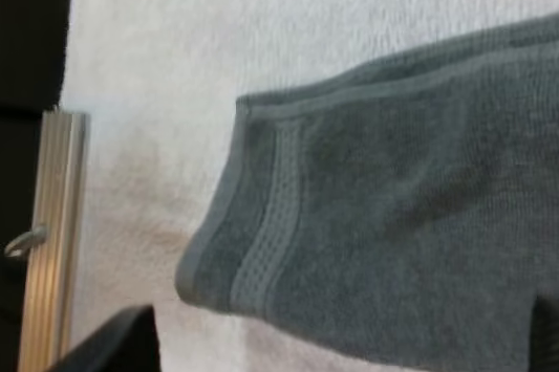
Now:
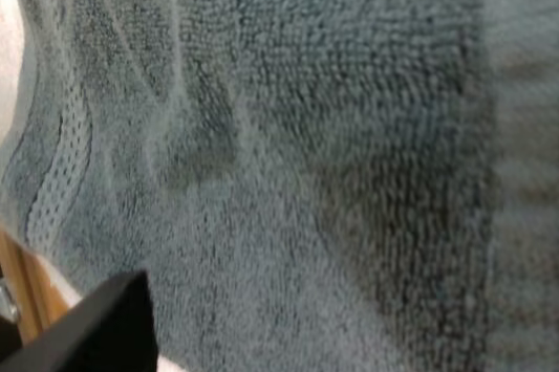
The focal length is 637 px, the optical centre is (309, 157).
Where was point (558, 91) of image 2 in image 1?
out of view
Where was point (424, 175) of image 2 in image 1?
out of view
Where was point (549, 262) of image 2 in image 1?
out of view
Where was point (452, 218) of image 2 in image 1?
out of view
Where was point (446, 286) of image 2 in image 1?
out of view
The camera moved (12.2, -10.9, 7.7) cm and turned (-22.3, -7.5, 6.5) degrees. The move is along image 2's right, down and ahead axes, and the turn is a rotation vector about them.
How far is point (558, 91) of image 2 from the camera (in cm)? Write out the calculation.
Match in image 1: out of view, so can't triangulate
Depth ≈ 9.7 cm
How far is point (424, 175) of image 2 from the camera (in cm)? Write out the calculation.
Match in image 1: out of view, so can't triangulate
Depth ≈ 11.8 cm
